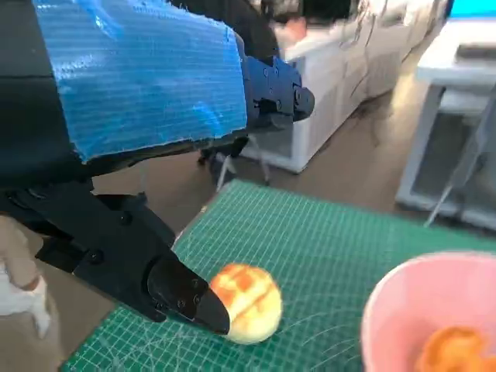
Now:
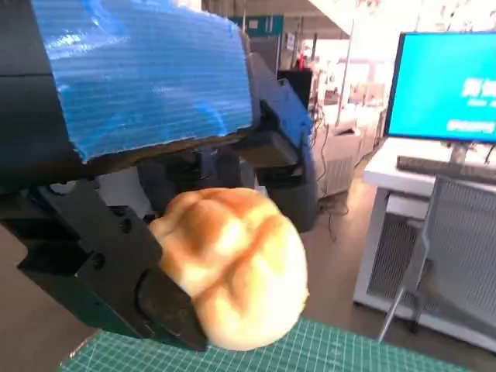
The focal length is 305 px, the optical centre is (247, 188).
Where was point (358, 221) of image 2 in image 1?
[404, 123]
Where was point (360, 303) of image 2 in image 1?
[403, 204]
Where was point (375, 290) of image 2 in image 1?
[419, 190]
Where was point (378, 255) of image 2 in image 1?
[425, 156]
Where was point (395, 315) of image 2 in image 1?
[439, 213]
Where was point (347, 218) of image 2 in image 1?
[391, 121]
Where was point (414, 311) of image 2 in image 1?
[459, 208]
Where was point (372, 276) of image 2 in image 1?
[417, 177]
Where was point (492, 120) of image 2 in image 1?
out of view
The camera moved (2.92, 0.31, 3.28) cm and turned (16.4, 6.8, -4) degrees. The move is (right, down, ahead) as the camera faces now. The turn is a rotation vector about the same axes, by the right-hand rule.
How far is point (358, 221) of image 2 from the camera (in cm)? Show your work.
Match in image 1: (404, 123)
Lens distortion: small
Corrected for the turn = (404, 123) rotated by (-16.4, -6.8, 4) degrees = (360, 222)
Disparity in x = 360 - 358 = 2 px, too small to triangulate
Depth ≈ 257.1 cm
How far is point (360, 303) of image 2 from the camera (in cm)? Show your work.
Match in image 1: (403, 204)
Lens distortion: small
Corrected for the turn = (403, 204) rotated by (-16.4, -6.8, 4) degrees = (363, 302)
Disparity in x = 363 - 360 = 3 px, too small to triangulate
Depth ≈ 153.7 cm
